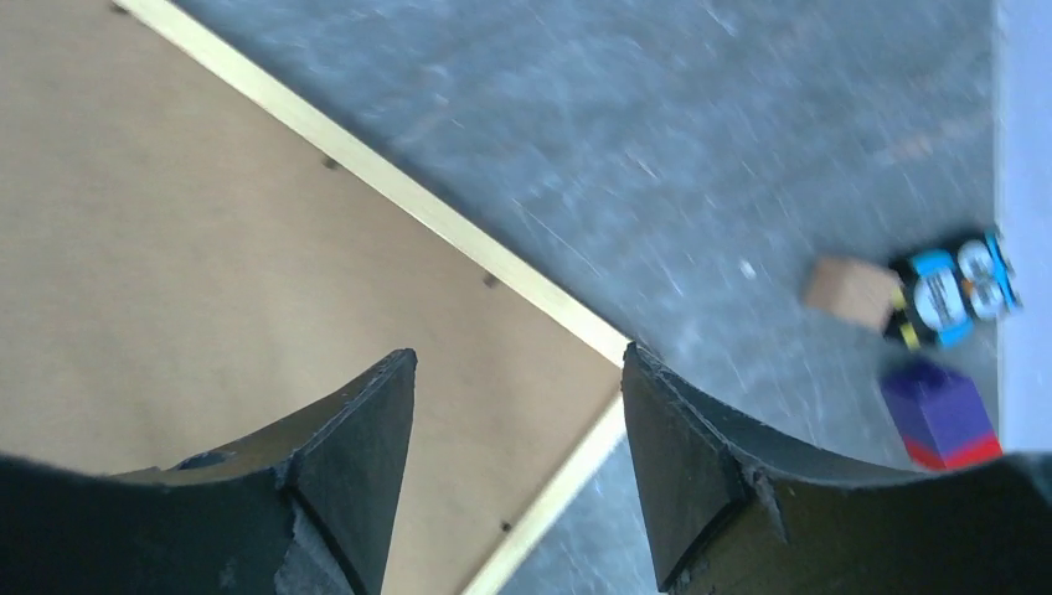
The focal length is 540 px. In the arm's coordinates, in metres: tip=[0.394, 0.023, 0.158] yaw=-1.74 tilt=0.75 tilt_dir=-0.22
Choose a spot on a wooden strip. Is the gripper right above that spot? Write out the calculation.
Wooden strip: at (228, 65)
Where the gripper would land: (508, 292)
Gap right in the image: about -0.144 m
Gap up in the image: about 0.118 m
Image right, in the arm's axes = (cos(yaw), sin(yaw)) = (cos(-1.74), sin(-1.74)) = (-0.168, -0.986)
Image up, in the arm's axes = (-sin(yaw), cos(yaw)) = (0.986, -0.168)
Move = gap right * image right + gap up * image up = -0.144 * (-0.168, -0.986) + 0.118 * (0.986, -0.168) = (0.141, 0.122) m
Goal = tip + move = (0.394, 0.023) + (0.141, 0.122) = (0.535, 0.145) m
Length of the move = sqrt(0.141^2 + 0.122^2) = 0.186 m
Lined up (within 0.02 m)? 0.186 >= 0.02, so no
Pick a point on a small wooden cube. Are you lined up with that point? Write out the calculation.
Small wooden cube: at (856, 288)
Where the gripper would land: (508, 292)
Gap right in the image: about 0.181 m
Gap up in the image: about 0.005 m
Image right, in the arm's axes = (cos(yaw), sin(yaw)) = (cos(-1.74), sin(-1.74)) = (-0.168, -0.986)
Image up, in the arm's axes = (-sin(yaw), cos(yaw)) = (0.986, -0.168)
Move = gap right * image right + gap up * image up = 0.181 * (-0.168, -0.986) + 0.005 * (0.986, -0.168) = (-0.025, -0.179) m
Goal = tip + move = (0.394, 0.023) + (-0.025, -0.179) = (0.369, -0.156) m
Length of the move = sqrt((-0.025)^2 + (-0.179)^2) = 0.181 m
Lined up (within 0.02 m)? 0.181 >= 0.02, so no
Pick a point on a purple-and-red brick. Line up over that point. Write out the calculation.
Purple-and-red brick: at (933, 399)
Where the gripper would land: (508, 292)
Gap right in the image: about 0.229 m
Gap up in the image: about -0.056 m
Image right, in the arm's axes = (cos(yaw), sin(yaw)) = (cos(-1.74), sin(-1.74)) = (-0.168, -0.986)
Image up, in the arm's axes = (-sin(yaw), cos(yaw)) = (0.986, -0.168)
Move = gap right * image right + gap up * image up = 0.229 * (-0.168, -0.986) + (-0.056) * (0.986, -0.168) = (-0.094, -0.216) m
Goal = tip + move = (0.394, 0.023) + (-0.094, -0.216) = (0.300, -0.193) m
Length of the move = sqrt((-0.094)^2 + (-0.216)^2) = 0.236 m
Already lined up (within 0.02 m)? 0.236 >= 0.02, so no
